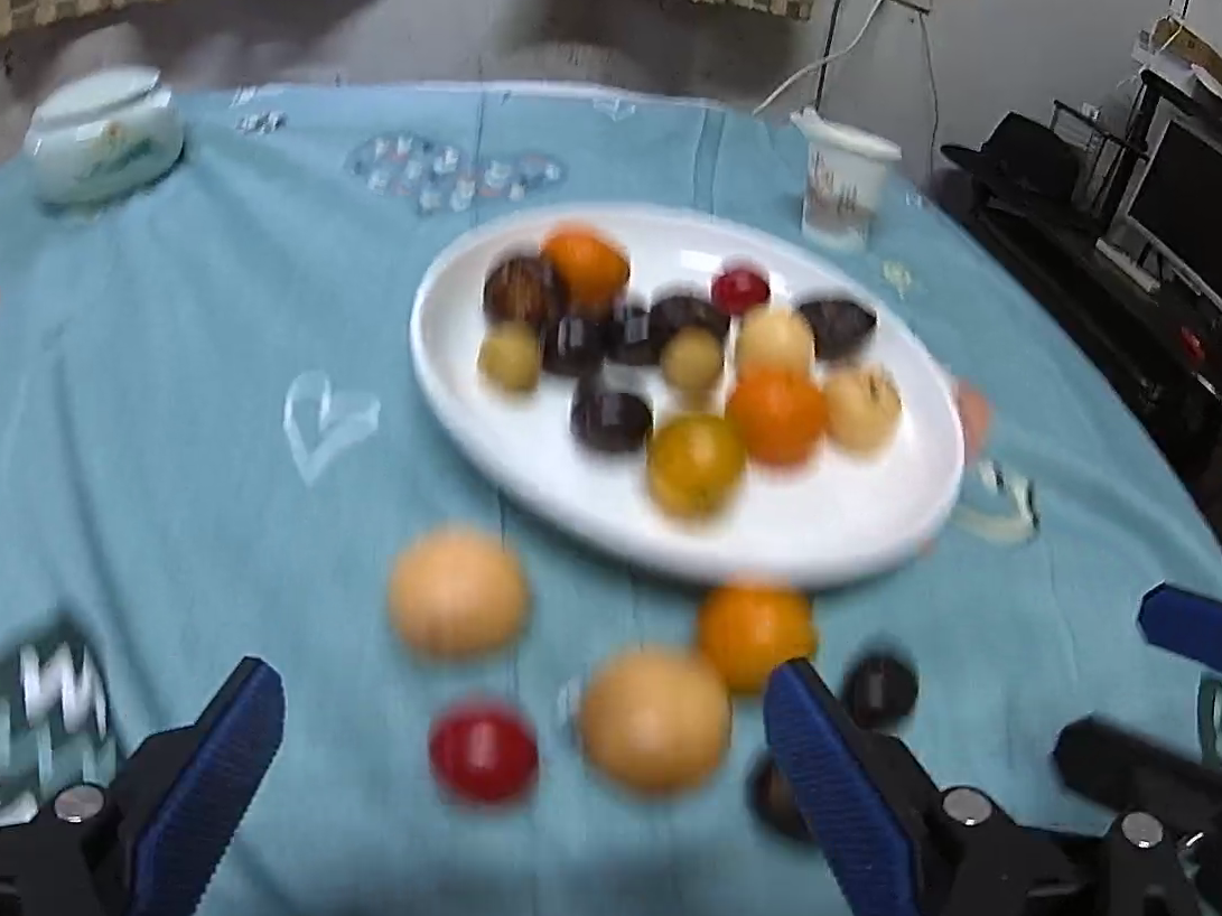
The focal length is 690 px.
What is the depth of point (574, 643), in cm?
22.2
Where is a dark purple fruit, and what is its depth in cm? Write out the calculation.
Pixel: (523, 289)
Edges: (484, 284), (566, 296)
Apparent size = √((566 - 484)² + (296 - 284)²) = 83 px
Actual size ≈ 3.8 cm
Distance = focal length · actual size / apparent size = 690 · 3.8 / 83 = 31.6 cm
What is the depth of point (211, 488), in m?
0.250
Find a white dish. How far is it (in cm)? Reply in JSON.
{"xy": [835, 521], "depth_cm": 26.1}
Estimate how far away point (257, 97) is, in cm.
56.9
